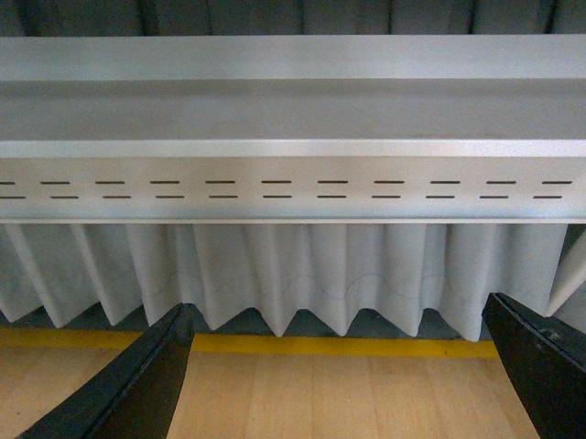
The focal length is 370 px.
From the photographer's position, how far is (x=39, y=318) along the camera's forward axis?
87.2 cm

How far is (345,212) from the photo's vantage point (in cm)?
68.5

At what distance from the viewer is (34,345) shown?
2.780 ft

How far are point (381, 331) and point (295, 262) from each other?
0.988 feet

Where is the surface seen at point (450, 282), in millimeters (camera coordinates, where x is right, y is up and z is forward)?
(306, -114, 710)

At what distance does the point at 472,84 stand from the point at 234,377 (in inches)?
27.05

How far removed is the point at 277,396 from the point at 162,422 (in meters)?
0.71

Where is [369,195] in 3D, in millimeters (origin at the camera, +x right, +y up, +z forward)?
(138, 52, 660)

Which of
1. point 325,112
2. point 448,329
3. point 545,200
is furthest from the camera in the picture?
point 448,329

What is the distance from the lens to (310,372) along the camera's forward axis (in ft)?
2.54

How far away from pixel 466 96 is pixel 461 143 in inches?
5.25

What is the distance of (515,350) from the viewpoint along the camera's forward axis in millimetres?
88

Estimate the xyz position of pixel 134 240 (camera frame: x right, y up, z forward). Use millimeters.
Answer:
(-309, -33, 706)

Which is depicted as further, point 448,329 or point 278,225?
point 448,329

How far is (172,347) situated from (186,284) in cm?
69.6

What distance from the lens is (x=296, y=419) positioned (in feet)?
2.23

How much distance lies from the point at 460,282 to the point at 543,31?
41.8 cm

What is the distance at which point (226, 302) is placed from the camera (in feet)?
2.53

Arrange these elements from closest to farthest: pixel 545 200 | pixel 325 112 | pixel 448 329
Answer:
pixel 325 112, pixel 545 200, pixel 448 329

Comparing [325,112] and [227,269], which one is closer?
[325,112]

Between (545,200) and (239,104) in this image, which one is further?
(545,200)

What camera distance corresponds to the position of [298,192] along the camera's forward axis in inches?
25.73

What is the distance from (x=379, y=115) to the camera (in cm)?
46.9
